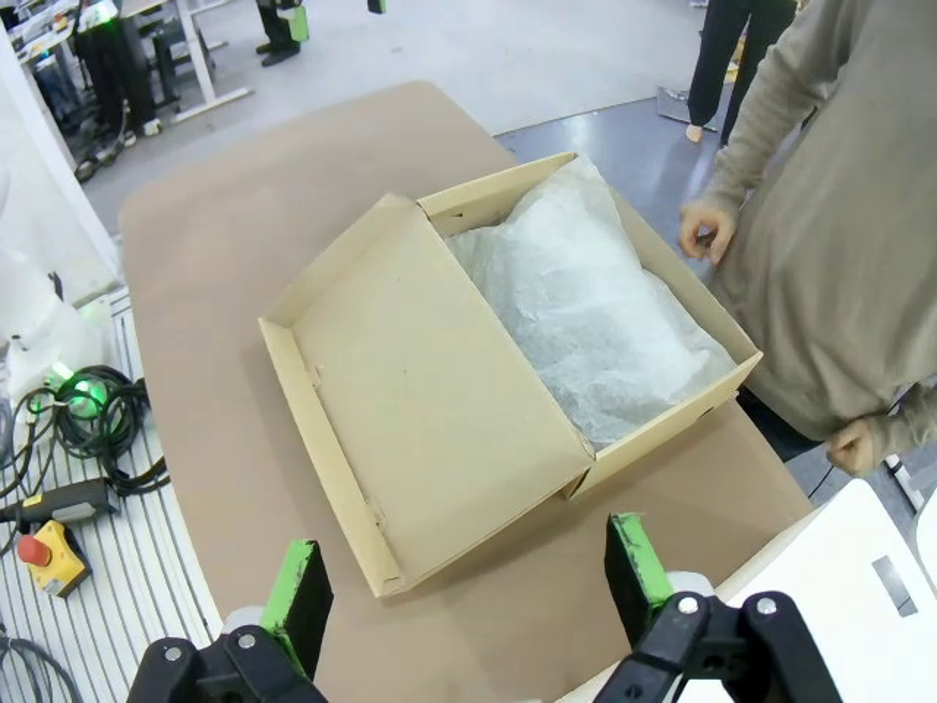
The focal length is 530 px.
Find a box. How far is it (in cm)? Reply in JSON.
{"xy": [437, 438], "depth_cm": 47.8}
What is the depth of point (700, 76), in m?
2.14
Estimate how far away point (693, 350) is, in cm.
46.6
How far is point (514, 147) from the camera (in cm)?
227.7
